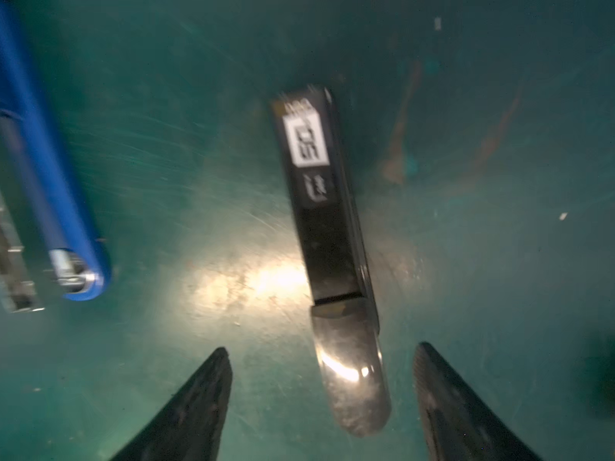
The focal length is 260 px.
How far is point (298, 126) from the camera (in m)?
0.10
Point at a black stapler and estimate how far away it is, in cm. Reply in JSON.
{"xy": [329, 223], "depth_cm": 10.8}
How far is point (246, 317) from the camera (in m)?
0.17
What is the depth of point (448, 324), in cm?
16.8
